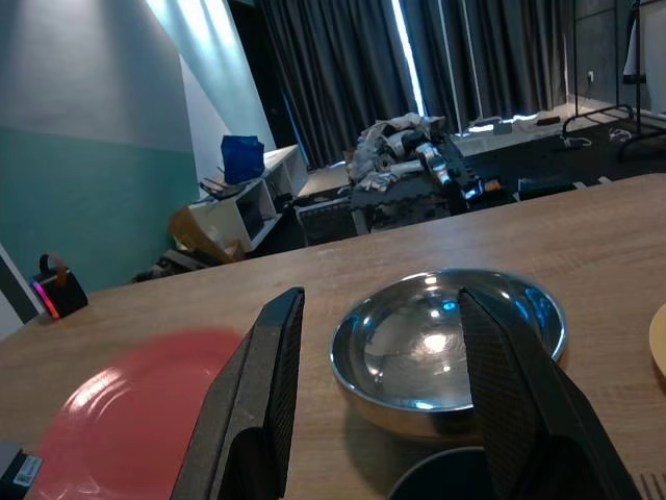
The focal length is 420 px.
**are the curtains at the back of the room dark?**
Yes, they're a dark grey or black.

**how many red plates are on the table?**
Just one

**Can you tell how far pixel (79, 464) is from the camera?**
37.5 centimeters

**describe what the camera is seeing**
A black two-fingered gripper is over a wood-look table with a shiny metal bowl and a red plate, and behind it is a cluttered room with dark curtains and a teal and grey wall.

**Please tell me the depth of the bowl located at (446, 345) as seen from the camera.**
32.5 centimeters

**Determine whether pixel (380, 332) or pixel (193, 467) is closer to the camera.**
Pixel (193, 467)

